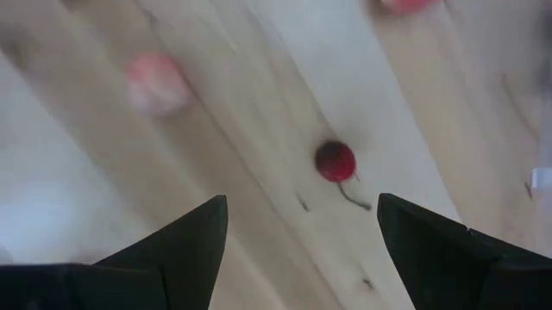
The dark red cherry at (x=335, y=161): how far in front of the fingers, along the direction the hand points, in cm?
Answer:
The dark red cherry at (x=335, y=161) is 4.5 centimetres ahead.
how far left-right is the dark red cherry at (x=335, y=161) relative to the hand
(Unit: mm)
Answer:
I'd say 21 millimetres to the right.
